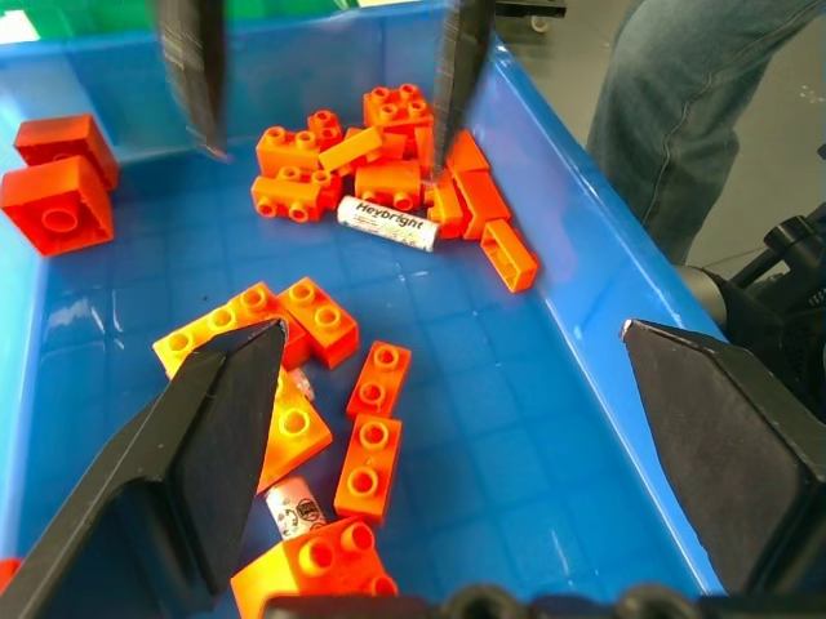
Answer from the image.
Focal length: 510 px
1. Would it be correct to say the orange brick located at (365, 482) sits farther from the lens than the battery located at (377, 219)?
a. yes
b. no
b
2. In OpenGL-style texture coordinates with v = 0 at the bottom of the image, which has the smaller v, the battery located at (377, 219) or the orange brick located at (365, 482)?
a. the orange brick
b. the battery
a
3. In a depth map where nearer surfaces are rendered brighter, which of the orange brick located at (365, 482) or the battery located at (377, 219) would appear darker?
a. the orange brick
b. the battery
b
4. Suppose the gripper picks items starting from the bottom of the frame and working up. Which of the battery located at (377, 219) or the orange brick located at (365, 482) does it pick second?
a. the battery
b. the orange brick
a
